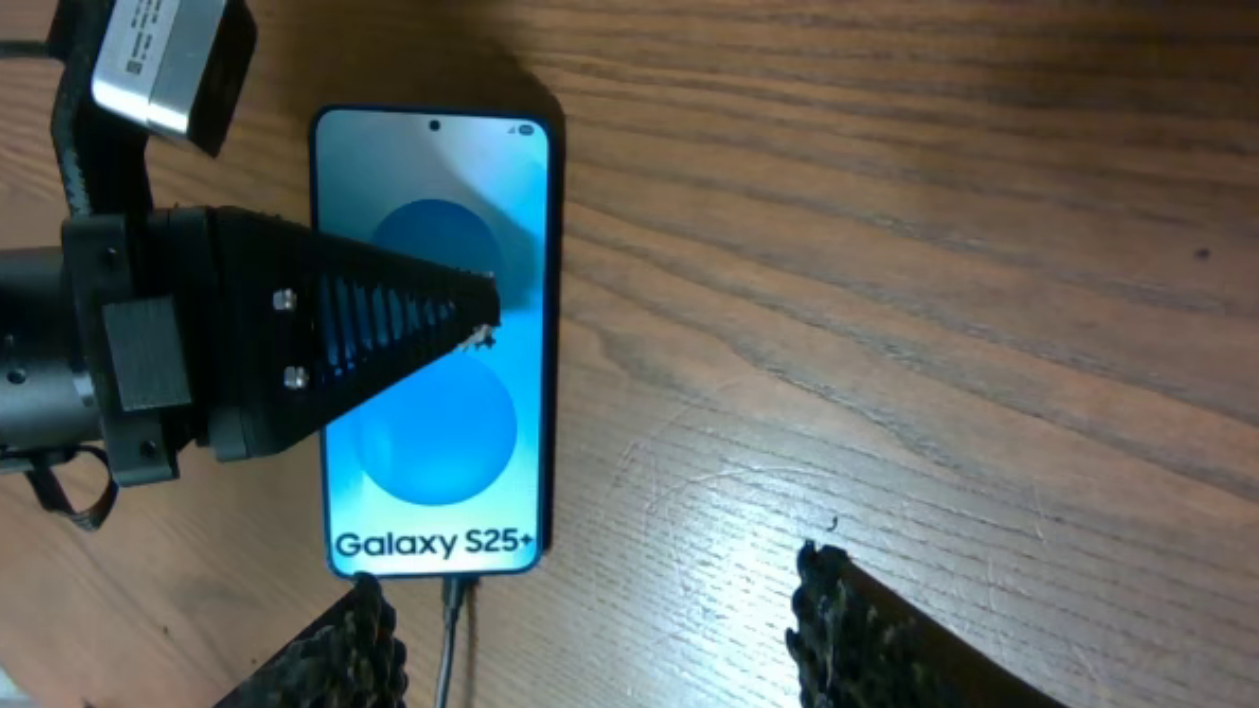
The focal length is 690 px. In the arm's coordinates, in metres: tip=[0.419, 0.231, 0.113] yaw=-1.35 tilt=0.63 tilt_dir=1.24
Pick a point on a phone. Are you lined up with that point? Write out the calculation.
Phone: at (437, 181)
Going straight down, the gripper lands at: (801, 461)
Offset right in the picture ≈ -0.106 m
Offset up in the picture ≈ 0.082 m
Picture right, in the arm's axes = (cos(yaw), sin(yaw)) = (cos(-1.35), sin(-1.35)) = (0.219, -0.976)
Picture up, in the arm's axes = (-sin(yaw), cos(yaw)) = (0.976, 0.219)
Move = offset right × picture right + offset up × picture up = -0.106 × (0.219, -0.976) + 0.082 × (0.976, 0.219) = (0.057, 0.121) m
Target = tip + move = (0.419, 0.231) + (0.057, 0.121) = (0.476, 0.352) m
Distance to move = √(0.057² + 0.121²) = 0.134 m
Lined up (within 0.02 m)? 0.134 ≥ 0.02, so no
